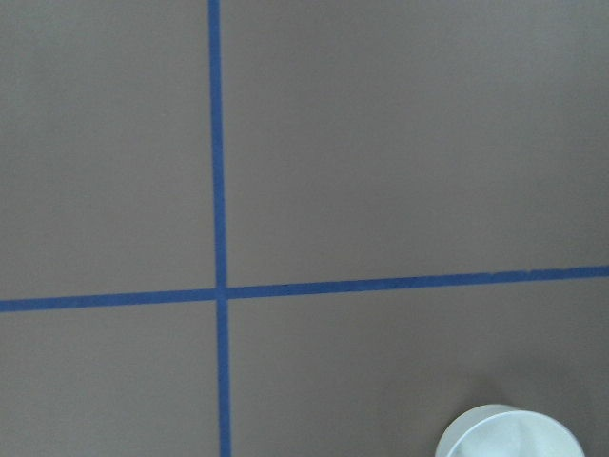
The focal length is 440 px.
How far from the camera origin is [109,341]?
0.374 m

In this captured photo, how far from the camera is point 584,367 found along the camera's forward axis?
0.386 m

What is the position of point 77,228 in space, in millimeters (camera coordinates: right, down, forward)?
(-192, -2, 374)

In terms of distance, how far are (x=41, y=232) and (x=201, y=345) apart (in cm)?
16.5

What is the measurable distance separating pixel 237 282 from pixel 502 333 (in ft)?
0.768

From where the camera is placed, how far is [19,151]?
1.224ft

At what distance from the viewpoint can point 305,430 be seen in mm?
378

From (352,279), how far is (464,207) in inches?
4.57

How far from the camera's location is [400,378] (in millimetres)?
381

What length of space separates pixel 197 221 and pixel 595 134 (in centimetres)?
35.6

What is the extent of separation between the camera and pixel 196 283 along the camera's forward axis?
377 millimetres

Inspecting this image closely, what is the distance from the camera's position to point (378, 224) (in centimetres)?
38.2

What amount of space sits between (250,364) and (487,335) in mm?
206

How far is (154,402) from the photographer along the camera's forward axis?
0.374 m

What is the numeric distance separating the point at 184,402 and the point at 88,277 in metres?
0.133

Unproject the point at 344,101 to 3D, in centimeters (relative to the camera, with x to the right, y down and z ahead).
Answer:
(3.4, -11.2, 38.2)

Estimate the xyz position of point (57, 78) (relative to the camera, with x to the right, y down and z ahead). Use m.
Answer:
(-0.210, -0.129, 0.374)

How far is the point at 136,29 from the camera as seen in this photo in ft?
1.236
